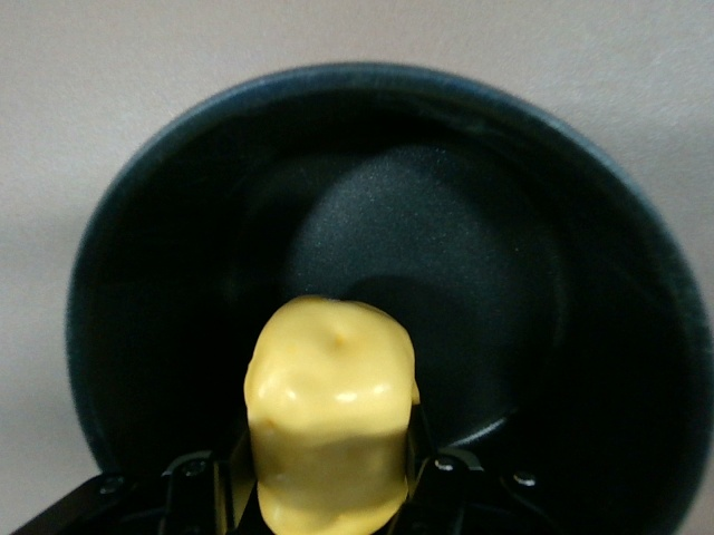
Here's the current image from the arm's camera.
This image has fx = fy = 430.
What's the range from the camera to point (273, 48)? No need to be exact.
Approximately 18 centimetres

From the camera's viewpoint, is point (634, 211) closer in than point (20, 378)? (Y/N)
Y

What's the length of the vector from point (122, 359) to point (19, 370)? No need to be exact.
Approximately 16 centimetres

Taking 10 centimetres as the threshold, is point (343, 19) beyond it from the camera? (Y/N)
Y

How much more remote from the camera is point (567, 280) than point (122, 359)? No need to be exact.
Approximately 3 centimetres

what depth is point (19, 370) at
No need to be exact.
Approximately 24 centimetres

